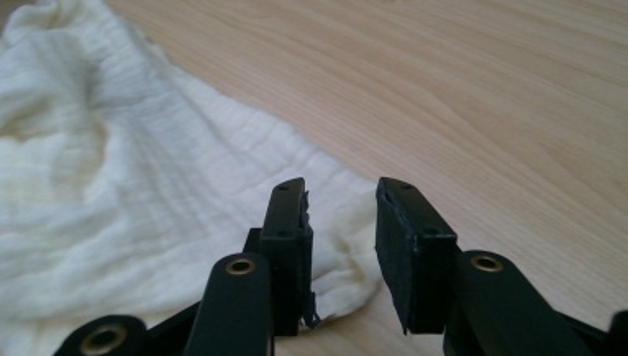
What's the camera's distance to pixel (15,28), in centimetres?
23.8
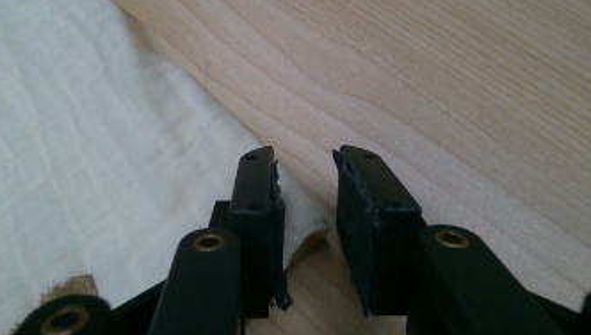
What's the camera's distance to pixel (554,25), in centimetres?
13.7
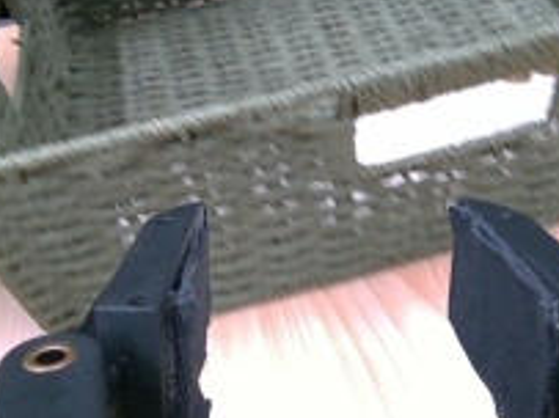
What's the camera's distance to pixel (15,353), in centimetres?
6.7
